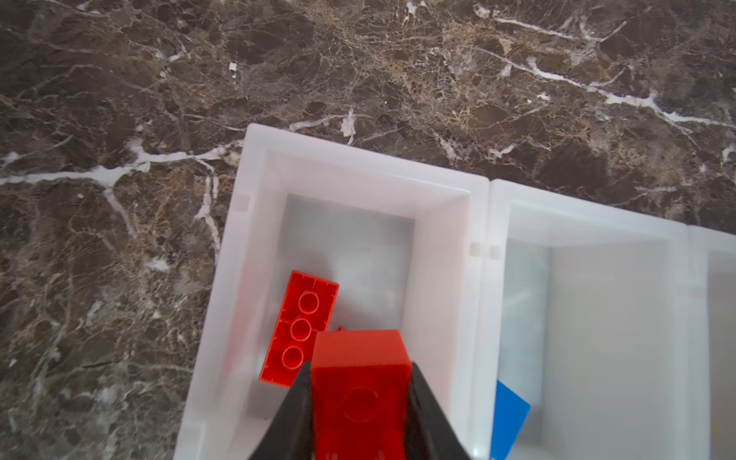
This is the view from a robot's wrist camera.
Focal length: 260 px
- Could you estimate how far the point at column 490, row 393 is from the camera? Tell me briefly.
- I'd say 12.2 centimeters.
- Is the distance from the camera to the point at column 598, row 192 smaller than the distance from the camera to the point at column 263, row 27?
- No.
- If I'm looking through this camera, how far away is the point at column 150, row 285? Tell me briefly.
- It's 17.0 centimeters away.
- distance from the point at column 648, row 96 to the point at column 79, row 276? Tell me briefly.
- I get 49.8 centimeters.
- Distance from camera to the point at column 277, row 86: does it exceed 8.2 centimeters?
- Yes.
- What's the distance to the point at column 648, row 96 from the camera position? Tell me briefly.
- 26.4 centimeters, roughly.
